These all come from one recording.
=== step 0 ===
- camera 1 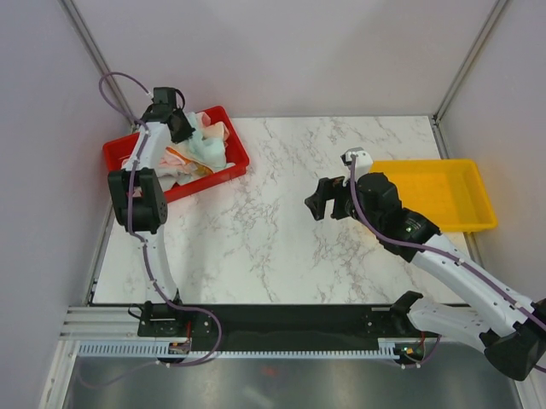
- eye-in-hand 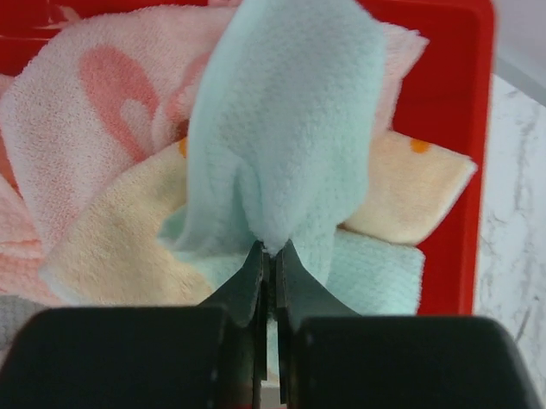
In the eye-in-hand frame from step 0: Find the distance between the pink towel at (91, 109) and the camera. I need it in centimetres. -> ~16.2 cm.
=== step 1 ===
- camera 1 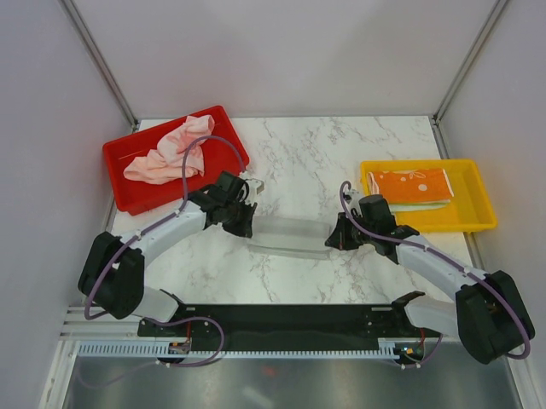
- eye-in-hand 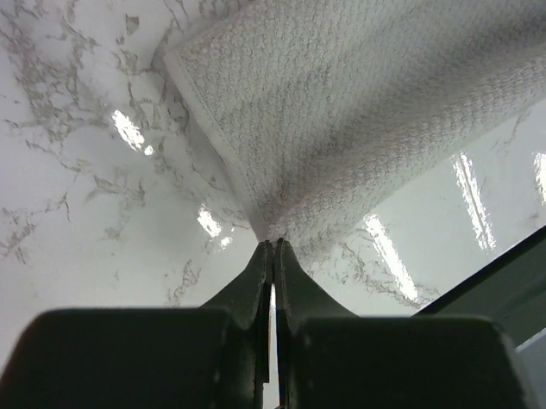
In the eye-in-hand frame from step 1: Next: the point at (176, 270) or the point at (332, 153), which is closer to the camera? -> The point at (332, 153).
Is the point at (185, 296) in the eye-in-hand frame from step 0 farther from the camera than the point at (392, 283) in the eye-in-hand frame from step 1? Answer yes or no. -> No.
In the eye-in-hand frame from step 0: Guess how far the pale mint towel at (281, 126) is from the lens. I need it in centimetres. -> ~12.7 cm.
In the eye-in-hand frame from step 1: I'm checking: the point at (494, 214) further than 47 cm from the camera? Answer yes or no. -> No.
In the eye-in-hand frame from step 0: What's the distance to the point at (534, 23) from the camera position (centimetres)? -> ~24.9 cm.
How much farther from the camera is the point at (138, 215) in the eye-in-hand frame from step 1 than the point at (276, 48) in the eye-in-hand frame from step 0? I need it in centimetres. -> 6.1 cm.
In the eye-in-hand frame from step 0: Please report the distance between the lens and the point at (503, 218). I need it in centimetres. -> ~32.5 cm.
